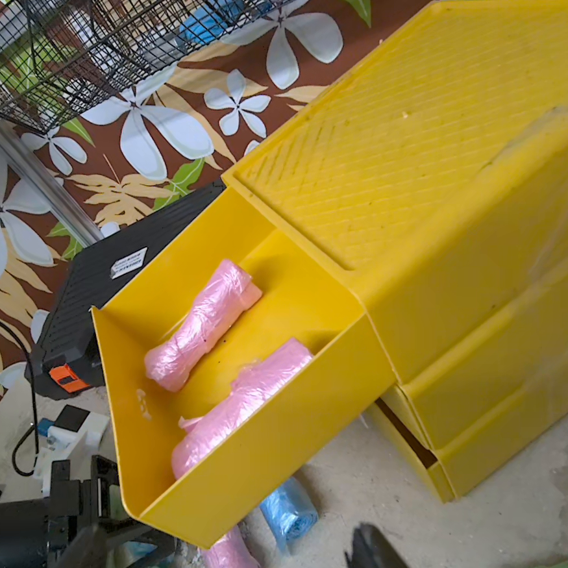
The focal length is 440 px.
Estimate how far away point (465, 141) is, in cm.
22.1
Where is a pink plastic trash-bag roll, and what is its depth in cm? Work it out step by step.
Pixel: (230, 293)
Edge pixels: (157, 382), (246, 273)
Apparent size = √((246 − 157)² + (382 − 273)²) = 141 px
Physical size ≈ 9.8 cm
Depth = focal length × physical size / apparent size = 440 × 9.8 / 141 = 30.6 cm
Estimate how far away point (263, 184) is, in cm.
30.2
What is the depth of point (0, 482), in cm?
63.3
